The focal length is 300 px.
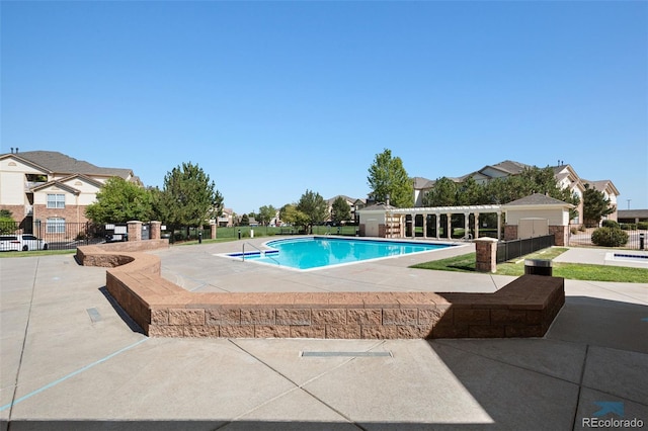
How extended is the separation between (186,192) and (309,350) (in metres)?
25.5

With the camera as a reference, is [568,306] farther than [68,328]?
Yes

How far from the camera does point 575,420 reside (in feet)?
7.82

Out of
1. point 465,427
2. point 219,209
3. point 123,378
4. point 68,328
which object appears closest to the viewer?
point 465,427

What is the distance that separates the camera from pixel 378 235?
108 ft

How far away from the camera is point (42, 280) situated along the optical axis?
862 cm

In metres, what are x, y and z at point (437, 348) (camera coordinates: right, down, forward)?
(1.47, 1.71, 3.83)

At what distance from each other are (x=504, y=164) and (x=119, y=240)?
52270 mm

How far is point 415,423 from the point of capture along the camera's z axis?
2.34 metres

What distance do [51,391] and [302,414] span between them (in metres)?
2.52

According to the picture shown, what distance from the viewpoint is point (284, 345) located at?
398 cm

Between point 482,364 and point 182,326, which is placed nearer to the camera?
point 482,364

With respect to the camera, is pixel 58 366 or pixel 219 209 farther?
pixel 219 209

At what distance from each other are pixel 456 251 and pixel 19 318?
62.8 ft

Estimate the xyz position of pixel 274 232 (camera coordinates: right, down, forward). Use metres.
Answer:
(-6.72, 2.29, 40.69)

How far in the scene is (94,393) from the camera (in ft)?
9.37

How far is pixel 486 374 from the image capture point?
10.3 feet

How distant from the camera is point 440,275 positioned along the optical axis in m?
9.70

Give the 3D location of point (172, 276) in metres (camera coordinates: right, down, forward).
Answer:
(-5.02, 2.03, 9.86)

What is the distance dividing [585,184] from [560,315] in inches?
2006

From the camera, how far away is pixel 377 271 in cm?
1078

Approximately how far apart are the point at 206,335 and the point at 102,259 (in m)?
9.84

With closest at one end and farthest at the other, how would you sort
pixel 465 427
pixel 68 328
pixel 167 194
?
pixel 465 427, pixel 68 328, pixel 167 194
